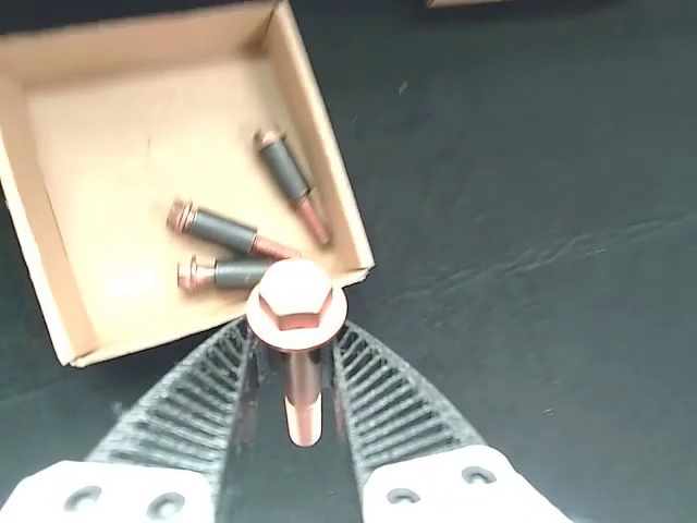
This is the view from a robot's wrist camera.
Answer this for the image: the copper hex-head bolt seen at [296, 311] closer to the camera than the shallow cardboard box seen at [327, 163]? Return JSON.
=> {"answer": true}
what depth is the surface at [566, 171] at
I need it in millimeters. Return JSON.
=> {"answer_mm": 352}
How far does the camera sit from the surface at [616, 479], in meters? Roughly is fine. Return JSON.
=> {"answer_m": 0.34}
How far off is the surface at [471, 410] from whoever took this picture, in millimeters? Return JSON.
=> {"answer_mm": 313}
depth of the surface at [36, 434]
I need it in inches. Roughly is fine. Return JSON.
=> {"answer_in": 10}
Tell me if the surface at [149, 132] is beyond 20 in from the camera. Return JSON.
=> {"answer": false}
